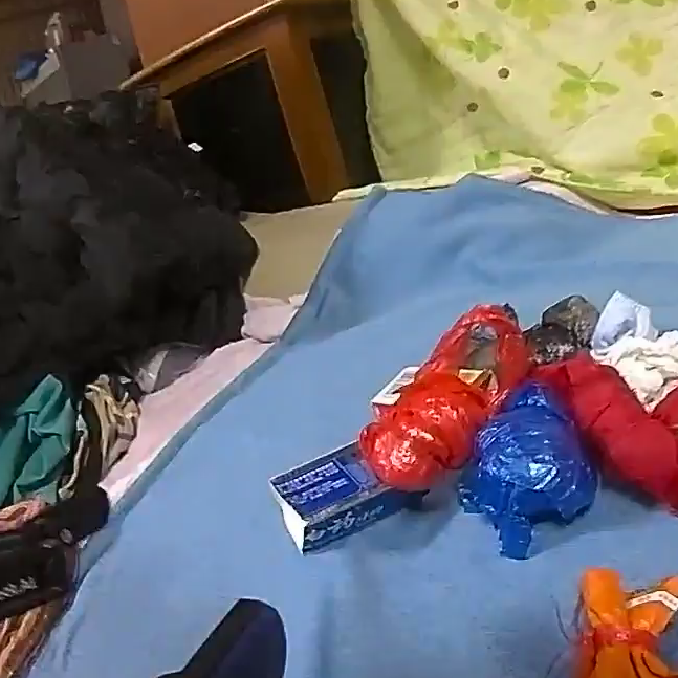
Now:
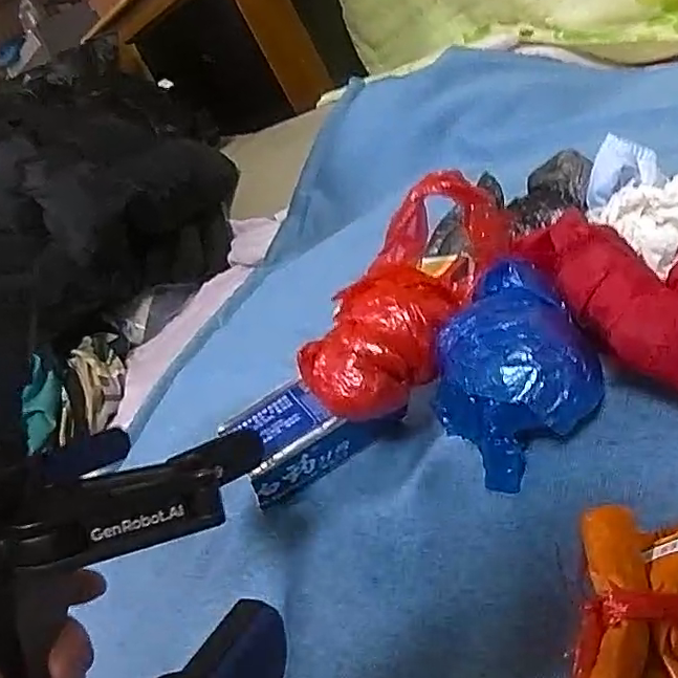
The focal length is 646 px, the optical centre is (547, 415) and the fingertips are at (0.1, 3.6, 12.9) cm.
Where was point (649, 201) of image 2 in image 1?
[643, 351]
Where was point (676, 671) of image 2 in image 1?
out of view
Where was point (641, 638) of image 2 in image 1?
[624, 657]
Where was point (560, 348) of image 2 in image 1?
[572, 454]
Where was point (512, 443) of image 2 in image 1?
[525, 521]
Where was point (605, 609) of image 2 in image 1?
[600, 635]
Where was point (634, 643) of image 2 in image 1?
[619, 659]
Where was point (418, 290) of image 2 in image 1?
[463, 396]
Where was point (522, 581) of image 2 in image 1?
[527, 621]
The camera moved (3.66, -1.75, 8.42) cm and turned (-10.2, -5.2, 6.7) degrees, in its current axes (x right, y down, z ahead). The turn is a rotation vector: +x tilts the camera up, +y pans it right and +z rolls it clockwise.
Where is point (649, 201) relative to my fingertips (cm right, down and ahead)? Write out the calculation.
In image 1: (643, 351)
Lens distortion: too large to triangulate
Depth by eye ≈ 29.0 cm
Right of the camera ≈ 4.8 cm
Down from the camera ≈ -10.1 cm
Offset = (right, down, depth) - fingertips = (4.8, -10.1, 29.0) - (0.1, 3.6, 12.9) = (4.7, -13.7, 16.1) cm
Between the fingers? no
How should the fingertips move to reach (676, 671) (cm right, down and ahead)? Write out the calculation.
In image 1: out of view, so can't triangulate
Depth by eye ≈ 17.2 cm
Right of the camera ≈ 3.7 cm
Down from the camera ≈ 7.3 cm
Offset = (right, down, depth) - fingertips = (3.7, 7.3, 17.2) - (0.1, 3.6, 12.9) = (3.6, 3.7, 4.3) cm
Between the fingers? no
